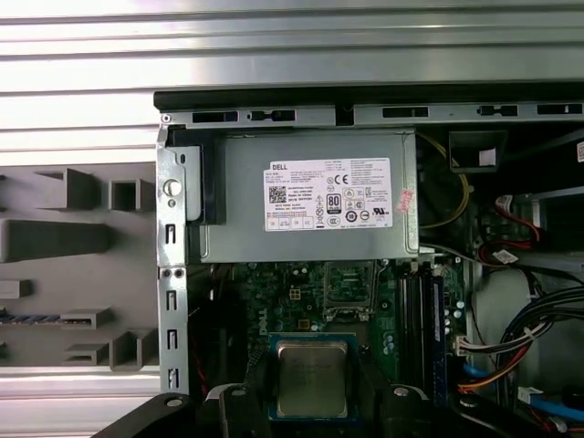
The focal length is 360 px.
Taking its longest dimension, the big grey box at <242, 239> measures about 11.5cm.
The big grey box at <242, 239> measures 7.8cm across.
